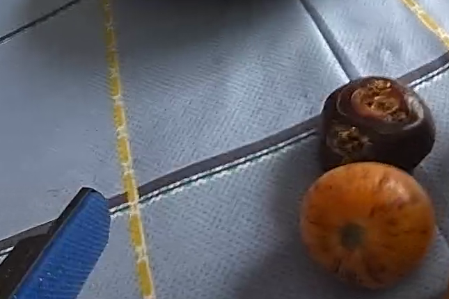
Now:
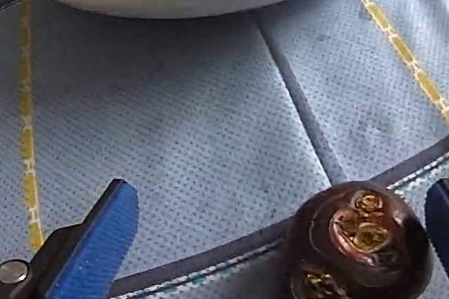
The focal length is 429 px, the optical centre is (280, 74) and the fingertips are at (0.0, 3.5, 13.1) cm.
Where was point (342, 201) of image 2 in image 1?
[360, 85]
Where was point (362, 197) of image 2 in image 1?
[374, 82]
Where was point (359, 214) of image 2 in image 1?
[373, 91]
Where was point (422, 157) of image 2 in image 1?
[425, 68]
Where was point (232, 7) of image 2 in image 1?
out of view
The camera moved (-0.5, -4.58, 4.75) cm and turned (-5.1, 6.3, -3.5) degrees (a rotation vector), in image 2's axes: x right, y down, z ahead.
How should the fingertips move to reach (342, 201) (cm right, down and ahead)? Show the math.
Same point in image 1: (360, 85)
Lens distortion: small
With the camera's turn undone = (360, 85) rotated by (5.1, -6.3, 3.5) degrees = (312, 50)
Disparity in y = 50 − 201 = -151 px
Pixels from centre = 50 − 74 = -24 px
Depth = (focal length × move down − pixels from centre × move ahead) / disparity = (429 × (-4.58) − (-24) × 4.75) / (-151) = (-1964.82 − (-114)) / (-151) = -1850.82 / (-151) = 12.3 cm
Right of the camera ≈ 1.8 cm
Down from the camera ≈ 3.8 cm
Offset = (right, down, depth) − fingertips = (1.8, 3.8, 12.3) − (0.0, 3.5, 13.1) = (1.8, 0.3, -0.8) cm
Between the fingers? yes
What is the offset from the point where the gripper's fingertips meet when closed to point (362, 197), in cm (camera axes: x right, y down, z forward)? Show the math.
Same point in image 1: (374, 82)
Lens distortion: small
With the camera's turn undone = (374, 82) rotated by (5.1, -6.3, 3.5) degrees = (326, 48)
Disparity in y = 48 − 197 = -149 px
Pixels from centre = 48 − 74 = -26 px
Depth = (focal length × move down − pixels from centre × move ahead) / disparity = (429 × (-4.58) − (-26) × 4.75) / (-149) = (-1964.82 − (-123.5)) / (-149) = -1841.32 / (-149) = 12.4 cm
Right of the camera ≈ 2.4 cm
Down from the camera ≈ 3.7 cm
Offset = (right, down, depth) − fingertips = (2.4, 3.7, 12.4) − (0.0, 3.5, 13.1) = (2.4, 0.2, -0.7) cm
Between the fingers? maybe
